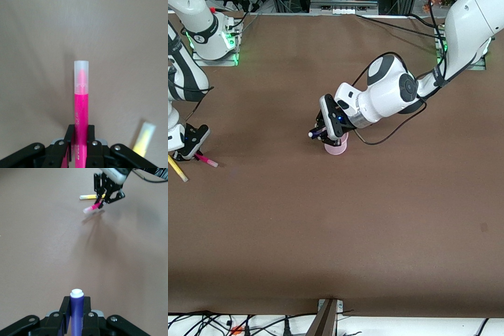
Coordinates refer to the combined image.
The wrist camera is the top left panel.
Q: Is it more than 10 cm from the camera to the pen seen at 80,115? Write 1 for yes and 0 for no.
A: 1
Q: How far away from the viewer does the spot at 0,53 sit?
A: 16.4 cm, roughly.
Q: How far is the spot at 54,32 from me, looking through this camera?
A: I'd estimate 16.6 cm.
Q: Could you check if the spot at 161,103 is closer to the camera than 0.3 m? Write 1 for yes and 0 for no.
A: 1
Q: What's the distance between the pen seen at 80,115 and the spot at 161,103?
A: About 11.7 cm apart.
